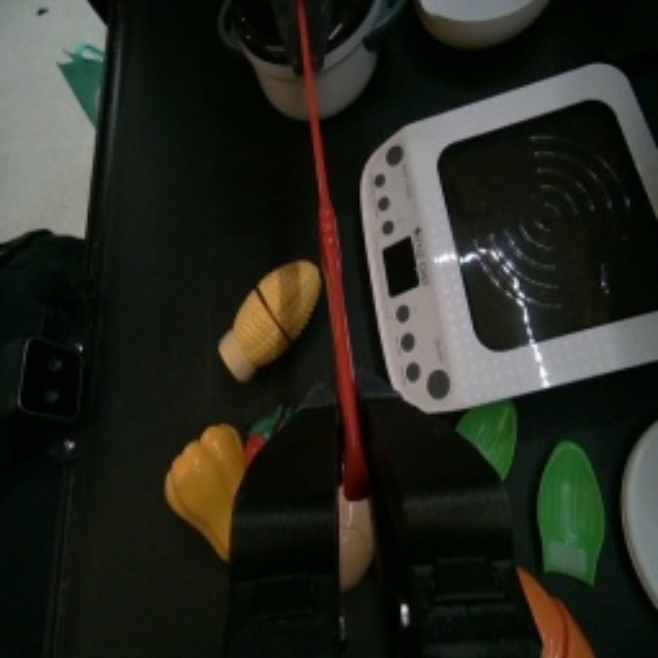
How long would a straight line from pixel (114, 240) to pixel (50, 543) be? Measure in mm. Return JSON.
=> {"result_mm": 159}
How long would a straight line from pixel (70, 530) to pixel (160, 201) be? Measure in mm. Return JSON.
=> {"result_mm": 177}
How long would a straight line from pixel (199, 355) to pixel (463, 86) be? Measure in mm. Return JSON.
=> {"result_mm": 222}
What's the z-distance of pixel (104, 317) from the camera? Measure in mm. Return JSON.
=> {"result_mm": 281}
